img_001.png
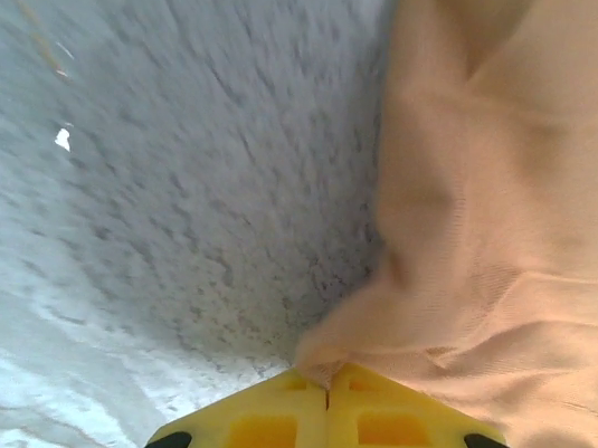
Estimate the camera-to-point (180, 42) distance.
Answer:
0.062 m
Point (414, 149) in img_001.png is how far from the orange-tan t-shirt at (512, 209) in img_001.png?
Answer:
0.030 m
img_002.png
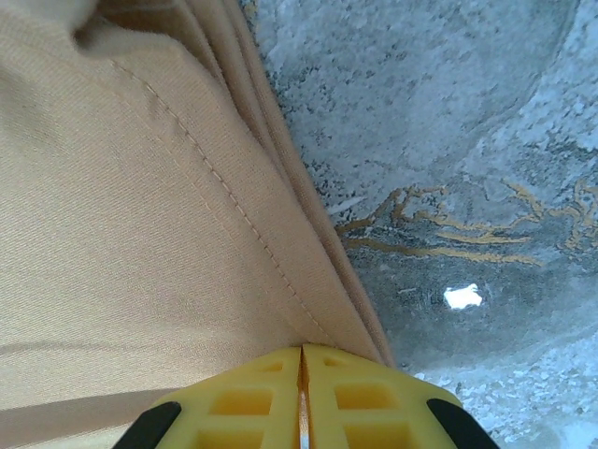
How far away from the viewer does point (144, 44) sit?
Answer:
0.067 m
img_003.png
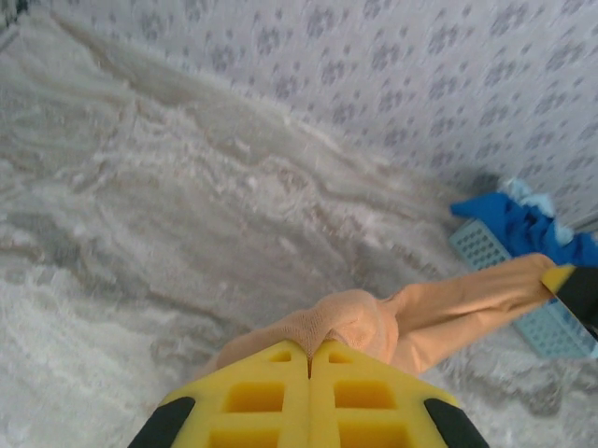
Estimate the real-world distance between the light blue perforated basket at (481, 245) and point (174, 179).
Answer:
0.510 m
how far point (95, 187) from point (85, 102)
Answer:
0.139 m
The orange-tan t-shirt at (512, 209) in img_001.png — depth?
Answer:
0.089 m
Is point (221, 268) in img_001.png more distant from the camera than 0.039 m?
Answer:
yes
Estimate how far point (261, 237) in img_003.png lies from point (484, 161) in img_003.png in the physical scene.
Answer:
0.500 m
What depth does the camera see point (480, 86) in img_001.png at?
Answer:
0.076 m
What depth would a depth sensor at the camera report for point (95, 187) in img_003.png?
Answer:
0.446 m
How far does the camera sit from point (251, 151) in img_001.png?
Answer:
0.072 m
